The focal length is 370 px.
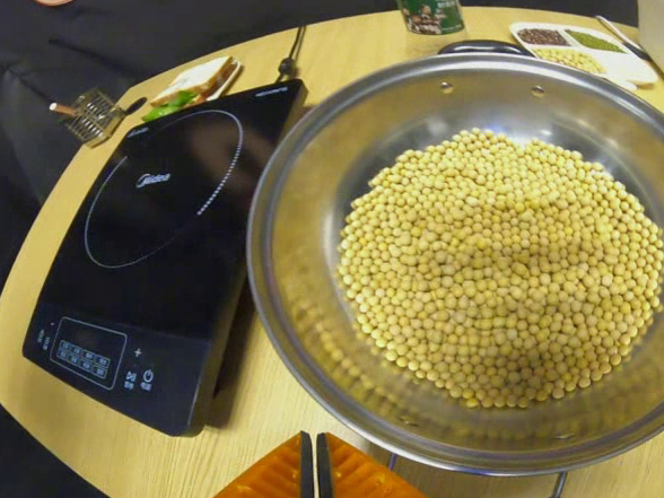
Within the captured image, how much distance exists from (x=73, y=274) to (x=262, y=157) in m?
0.198

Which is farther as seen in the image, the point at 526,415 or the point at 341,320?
the point at 341,320

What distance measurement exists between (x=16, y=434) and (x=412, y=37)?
0.995 meters

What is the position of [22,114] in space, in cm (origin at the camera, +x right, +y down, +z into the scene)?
(-77.4, -42.9, 60.4)

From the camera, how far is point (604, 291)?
0.148m

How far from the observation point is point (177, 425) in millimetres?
159

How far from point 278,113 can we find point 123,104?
20.94 inches

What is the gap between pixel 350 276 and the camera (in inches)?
8.13

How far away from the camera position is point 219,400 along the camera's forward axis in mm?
207

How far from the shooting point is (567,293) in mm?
158

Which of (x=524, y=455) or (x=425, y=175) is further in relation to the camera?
(x=425, y=175)

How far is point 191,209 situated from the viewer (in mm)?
243

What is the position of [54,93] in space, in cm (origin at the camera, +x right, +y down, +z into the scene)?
(-63.6, -44.9, 58.8)

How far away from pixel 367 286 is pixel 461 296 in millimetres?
53

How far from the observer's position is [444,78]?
20.6 centimetres

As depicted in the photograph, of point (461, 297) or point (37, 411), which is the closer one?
point (461, 297)

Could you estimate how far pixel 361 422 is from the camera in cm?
12.8

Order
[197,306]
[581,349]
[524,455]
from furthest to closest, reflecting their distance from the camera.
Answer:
1. [197,306]
2. [581,349]
3. [524,455]

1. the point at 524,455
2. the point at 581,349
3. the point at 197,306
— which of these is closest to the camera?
the point at 524,455

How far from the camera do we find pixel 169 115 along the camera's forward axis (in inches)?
13.38

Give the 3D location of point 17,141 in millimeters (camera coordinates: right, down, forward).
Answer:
(-861, -380, 678)

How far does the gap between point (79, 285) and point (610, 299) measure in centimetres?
36.8

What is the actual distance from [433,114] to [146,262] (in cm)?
23.0
